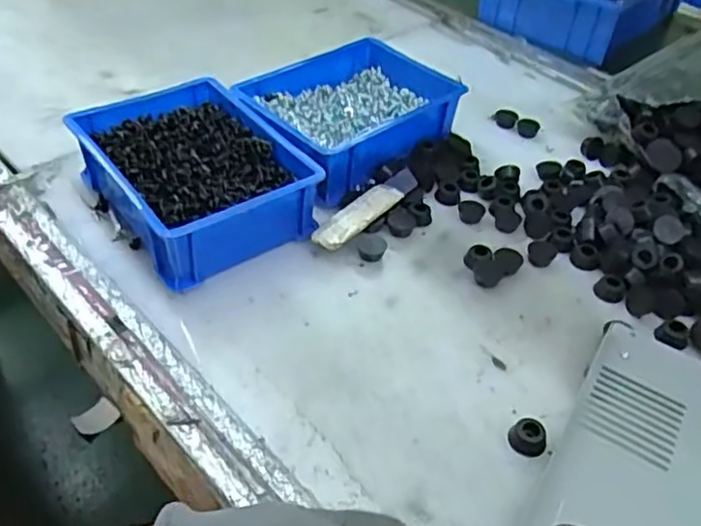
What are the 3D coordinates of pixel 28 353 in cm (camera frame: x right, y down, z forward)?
(-67.4, 18.9, 138.3)

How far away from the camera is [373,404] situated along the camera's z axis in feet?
1.472

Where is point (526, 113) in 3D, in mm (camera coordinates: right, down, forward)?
(193, -164, 716)

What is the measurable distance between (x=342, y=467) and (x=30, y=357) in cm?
117.2

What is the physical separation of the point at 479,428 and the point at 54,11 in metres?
0.753

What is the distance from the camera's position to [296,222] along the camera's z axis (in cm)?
55.3

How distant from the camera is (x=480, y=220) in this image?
0.596 m

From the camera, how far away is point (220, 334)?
0.485m

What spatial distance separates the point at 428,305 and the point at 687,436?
0.200 m

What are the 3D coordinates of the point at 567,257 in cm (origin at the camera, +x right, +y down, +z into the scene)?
(18.8, -0.5, 56.7)

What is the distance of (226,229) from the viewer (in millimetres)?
500

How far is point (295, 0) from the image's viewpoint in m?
0.929

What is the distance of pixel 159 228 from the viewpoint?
466 millimetres

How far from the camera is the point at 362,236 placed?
55.7 cm

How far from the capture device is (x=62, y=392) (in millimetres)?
1344

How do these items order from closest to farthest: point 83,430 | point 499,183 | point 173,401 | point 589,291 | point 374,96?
1. point 173,401
2. point 589,291
3. point 499,183
4. point 374,96
5. point 83,430

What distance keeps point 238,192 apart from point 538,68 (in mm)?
475

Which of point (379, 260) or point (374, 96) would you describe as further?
point (374, 96)

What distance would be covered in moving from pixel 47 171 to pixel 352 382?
1.193ft

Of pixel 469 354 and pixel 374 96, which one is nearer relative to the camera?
pixel 469 354

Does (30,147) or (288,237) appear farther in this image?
(30,147)

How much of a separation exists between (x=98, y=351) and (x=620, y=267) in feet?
1.348

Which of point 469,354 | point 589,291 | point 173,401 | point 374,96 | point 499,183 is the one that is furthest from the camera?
point 374,96
